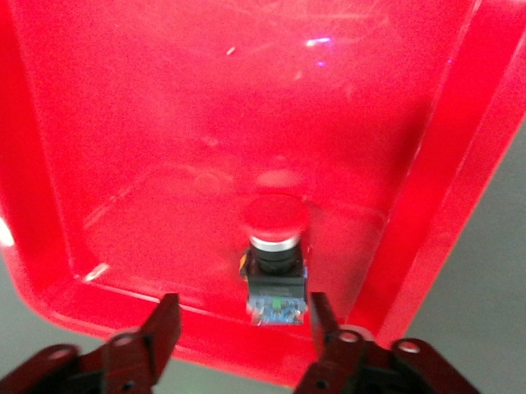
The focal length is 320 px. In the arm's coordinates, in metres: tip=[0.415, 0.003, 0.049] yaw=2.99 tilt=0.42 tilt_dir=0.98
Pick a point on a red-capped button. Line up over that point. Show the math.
Red-capped button: pixel (276, 246)
Spot straight below the gripper: (256, 285)
Gap right in the image: about 0.011 m
Gap up in the image: about 0.026 m
Image right, in the arm's axes = (cos(yaw), sin(yaw)) = (cos(2.99), sin(2.99)) = (-0.989, 0.151)
Image up, in the arm's axes = (-sin(yaw), cos(yaw)) = (-0.151, -0.989)
Move = gap right * image right + gap up * image up = 0.011 * (-0.989, 0.151) + 0.026 * (-0.151, -0.989) = (-0.015, -0.024) m
New position = tip + move = (0.415, 0.003) + (-0.015, -0.024) = (0.400, -0.021) m
Distance to move = sqrt((-0.015)^2 + (-0.024)^2) = 0.028 m
Lined up before the move (within 0.02 m)? 0.028 >= 0.02, so no
